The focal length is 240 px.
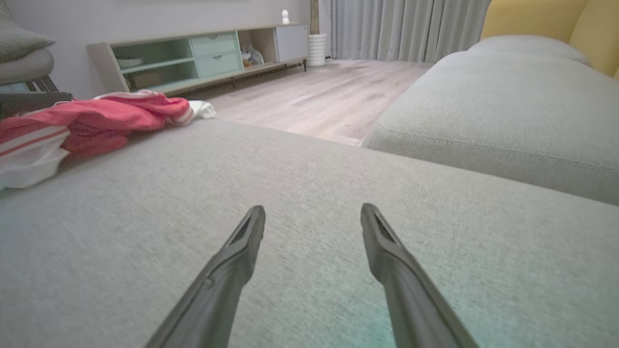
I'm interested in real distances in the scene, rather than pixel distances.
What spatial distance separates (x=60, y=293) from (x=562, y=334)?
0.261 meters

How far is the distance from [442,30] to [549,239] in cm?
350.2

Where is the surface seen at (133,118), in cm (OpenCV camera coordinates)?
(-24.0, -10.3, 31.8)

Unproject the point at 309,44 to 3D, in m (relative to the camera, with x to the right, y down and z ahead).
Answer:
(-0.006, -1.815, 2.879)

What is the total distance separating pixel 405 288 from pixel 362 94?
2.030 meters

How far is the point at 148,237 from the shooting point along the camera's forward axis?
16.5 cm

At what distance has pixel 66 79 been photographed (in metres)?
1.522

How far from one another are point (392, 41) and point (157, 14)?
2.649m

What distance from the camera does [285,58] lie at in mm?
2516

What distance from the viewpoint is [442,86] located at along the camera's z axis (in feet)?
1.803

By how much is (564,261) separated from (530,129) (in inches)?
13.24

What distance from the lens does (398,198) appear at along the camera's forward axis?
0.611ft

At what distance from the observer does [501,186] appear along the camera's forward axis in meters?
0.200

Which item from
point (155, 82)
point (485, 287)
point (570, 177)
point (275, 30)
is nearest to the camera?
point (485, 287)

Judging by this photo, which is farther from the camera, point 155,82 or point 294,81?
point 294,81

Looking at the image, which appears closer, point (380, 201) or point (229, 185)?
point (380, 201)

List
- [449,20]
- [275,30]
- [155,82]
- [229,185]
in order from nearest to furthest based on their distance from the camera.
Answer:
[229,185] → [155,82] → [275,30] → [449,20]

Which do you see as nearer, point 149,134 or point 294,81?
point 149,134

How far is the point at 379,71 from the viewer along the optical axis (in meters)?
2.602

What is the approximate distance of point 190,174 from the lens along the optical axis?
9.37 inches

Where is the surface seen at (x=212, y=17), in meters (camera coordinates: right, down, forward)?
(-0.894, -1.613, 2.135)

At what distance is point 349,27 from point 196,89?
230.8cm

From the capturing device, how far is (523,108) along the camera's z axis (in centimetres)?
40.8
